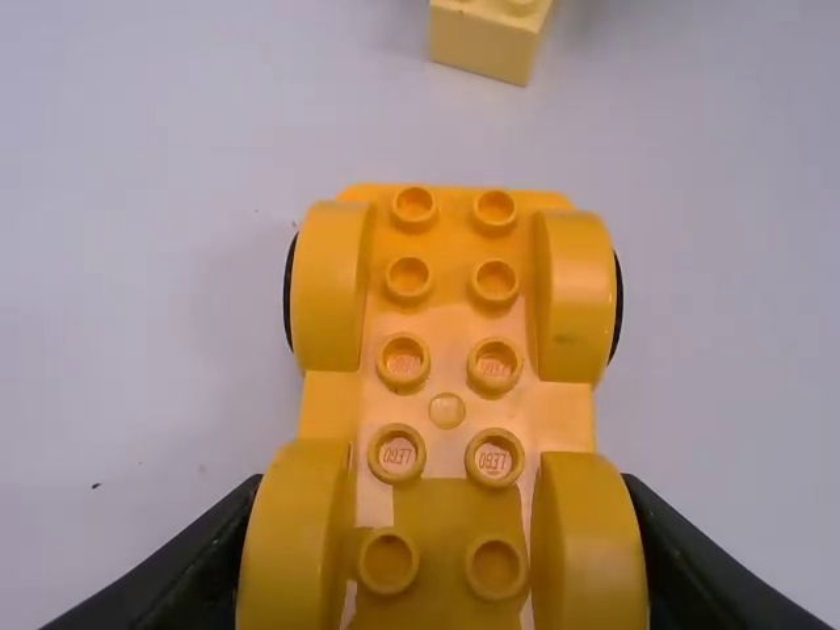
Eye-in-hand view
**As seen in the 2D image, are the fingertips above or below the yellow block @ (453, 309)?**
below

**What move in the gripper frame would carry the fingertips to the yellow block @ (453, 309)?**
right by 0.4 centimetres / up by 3.2 centimetres / forward by 1.8 centimetres

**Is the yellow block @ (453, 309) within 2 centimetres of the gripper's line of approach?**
no

